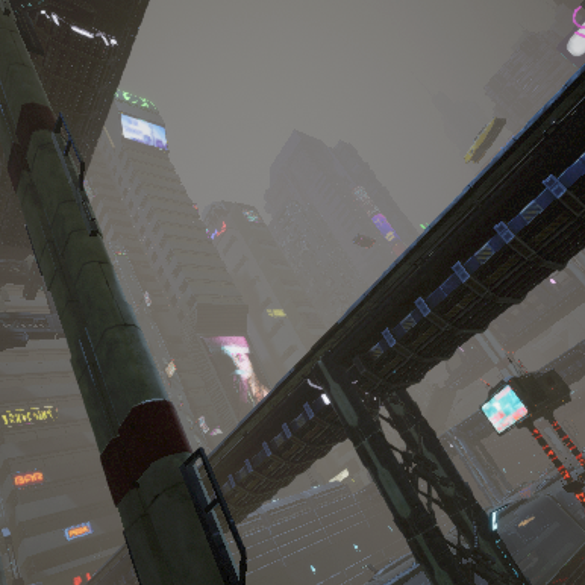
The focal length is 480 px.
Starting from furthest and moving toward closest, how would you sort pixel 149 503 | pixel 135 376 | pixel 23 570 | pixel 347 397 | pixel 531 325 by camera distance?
pixel 531 325 > pixel 23 570 > pixel 347 397 > pixel 135 376 > pixel 149 503

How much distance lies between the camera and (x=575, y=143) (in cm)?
1084

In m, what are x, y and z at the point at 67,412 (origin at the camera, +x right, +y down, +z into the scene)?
(-22.87, 12.50, 47.86)

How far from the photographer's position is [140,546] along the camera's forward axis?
8.23 meters

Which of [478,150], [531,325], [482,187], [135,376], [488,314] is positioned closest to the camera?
[135,376]

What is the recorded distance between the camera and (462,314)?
508 inches

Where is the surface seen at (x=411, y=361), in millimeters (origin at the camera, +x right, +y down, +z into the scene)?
(3469, 2102, 13989)

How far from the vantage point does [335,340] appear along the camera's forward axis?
1517 cm

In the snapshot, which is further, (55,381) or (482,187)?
(55,381)

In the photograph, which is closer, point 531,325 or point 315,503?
point 315,503

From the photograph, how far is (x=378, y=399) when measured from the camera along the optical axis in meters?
15.2

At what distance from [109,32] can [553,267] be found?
67.1 ft

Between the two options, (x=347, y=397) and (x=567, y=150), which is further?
(x=347, y=397)

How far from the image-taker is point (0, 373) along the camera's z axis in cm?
4697

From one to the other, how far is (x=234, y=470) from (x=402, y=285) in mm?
10534

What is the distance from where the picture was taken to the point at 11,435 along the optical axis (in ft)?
143

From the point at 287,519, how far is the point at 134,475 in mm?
38650

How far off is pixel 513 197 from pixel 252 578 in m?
36.2

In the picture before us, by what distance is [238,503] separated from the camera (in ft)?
62.9

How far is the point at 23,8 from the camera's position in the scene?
1817cm

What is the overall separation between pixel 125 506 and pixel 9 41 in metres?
13.2

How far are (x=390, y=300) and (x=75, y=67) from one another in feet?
56.2

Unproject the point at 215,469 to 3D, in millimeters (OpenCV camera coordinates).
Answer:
(-3112, 7275, 18882)
